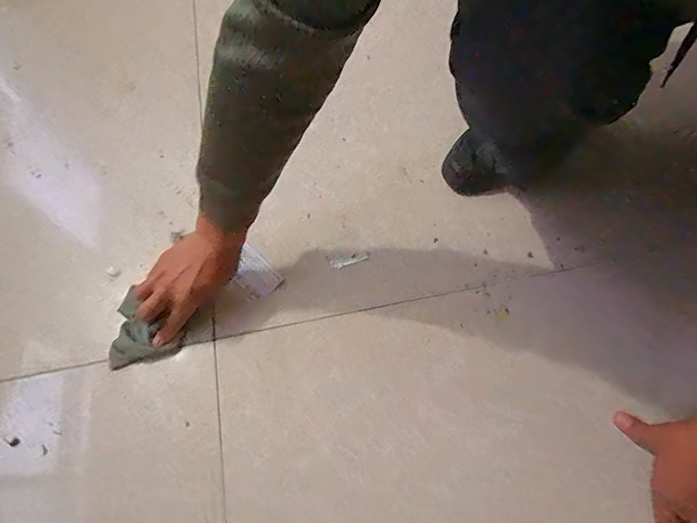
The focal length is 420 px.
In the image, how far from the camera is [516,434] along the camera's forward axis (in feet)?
1.729

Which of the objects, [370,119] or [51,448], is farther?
[370,119]

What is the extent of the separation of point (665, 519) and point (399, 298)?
0.372 metres

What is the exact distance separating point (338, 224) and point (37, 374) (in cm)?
44.8

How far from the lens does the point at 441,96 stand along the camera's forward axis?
0.699 m

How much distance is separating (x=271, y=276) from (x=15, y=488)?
0.385 m

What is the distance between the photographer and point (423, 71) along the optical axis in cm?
69.9

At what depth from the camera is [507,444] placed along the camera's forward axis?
0.524 m

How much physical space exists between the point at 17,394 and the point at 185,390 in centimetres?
21.2

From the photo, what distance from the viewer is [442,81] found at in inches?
27.50

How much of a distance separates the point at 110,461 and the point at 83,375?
11.5 cm

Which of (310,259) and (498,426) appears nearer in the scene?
(498,426)

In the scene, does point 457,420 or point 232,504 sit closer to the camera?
point 232,504

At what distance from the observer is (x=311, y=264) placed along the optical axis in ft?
1.990

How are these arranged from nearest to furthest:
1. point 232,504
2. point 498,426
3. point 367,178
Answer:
1. point 232,504
2. point 498,426
3. point 367,178

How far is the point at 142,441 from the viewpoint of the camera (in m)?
0.513

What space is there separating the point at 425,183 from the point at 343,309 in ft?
0.818

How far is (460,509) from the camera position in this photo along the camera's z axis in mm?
500

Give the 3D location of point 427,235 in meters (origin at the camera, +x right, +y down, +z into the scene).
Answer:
(0.117, -0.038, 0.623)

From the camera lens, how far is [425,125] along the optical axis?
696 mm

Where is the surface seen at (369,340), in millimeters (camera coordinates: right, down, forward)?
(28, 105, 557)

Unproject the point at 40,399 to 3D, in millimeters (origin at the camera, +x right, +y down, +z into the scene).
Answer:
(-387, 173, 527)

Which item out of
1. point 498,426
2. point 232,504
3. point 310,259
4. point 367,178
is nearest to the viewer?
point 232,504
